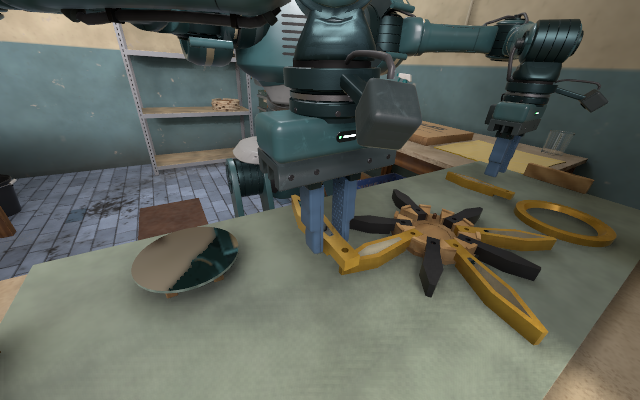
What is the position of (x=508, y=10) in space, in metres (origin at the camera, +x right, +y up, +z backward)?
(0.871, 0.875, -1.132)

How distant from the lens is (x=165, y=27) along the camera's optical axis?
1.201 ft

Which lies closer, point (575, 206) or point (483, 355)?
point (483, 355)

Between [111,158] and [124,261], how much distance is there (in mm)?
3232

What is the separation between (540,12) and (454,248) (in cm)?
137.1

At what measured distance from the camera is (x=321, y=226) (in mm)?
229

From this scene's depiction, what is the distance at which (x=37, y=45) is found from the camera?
2.109m

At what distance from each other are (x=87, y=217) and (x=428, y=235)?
2.473 m

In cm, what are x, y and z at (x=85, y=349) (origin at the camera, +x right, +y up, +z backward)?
(-18.8, -12.0, -19.6)

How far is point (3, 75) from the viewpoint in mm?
2083

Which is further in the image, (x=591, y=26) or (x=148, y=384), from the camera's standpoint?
(x=591, y=26)

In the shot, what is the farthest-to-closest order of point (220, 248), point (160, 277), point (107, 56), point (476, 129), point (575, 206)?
point (107, 56) → point (476, 129) → point (575, 206) → point (220, 248) → point (160, 277)

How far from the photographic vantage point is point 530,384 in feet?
0.629

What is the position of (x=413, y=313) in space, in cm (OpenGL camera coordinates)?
(9.3, -11.3, -24.3)

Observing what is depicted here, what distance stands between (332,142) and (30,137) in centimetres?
352.7

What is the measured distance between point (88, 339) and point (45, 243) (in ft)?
6.992

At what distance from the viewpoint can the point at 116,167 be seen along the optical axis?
2762mm

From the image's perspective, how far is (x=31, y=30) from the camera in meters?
2.060

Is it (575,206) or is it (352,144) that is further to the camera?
(575,206)

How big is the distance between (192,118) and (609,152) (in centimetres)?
341.7

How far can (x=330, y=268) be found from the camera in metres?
0.292

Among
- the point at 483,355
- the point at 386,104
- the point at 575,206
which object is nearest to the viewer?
the point at 386,104

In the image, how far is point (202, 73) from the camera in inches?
110.45
